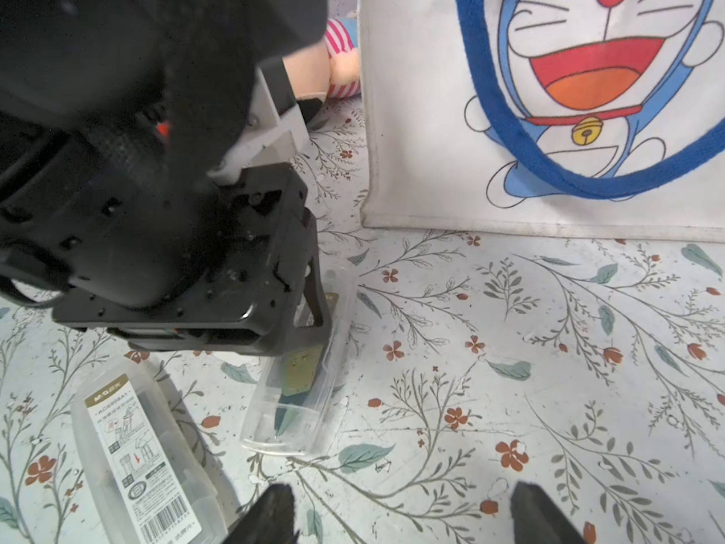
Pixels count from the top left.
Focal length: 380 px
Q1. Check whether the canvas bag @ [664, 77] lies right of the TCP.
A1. Yes.

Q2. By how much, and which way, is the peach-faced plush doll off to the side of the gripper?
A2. Left by 8.5 cm.

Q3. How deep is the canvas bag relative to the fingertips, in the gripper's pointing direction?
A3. 20.9 cm.

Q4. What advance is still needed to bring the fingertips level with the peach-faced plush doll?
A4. 37.6 cm.

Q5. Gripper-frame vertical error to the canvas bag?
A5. Up by 9.2 cm.

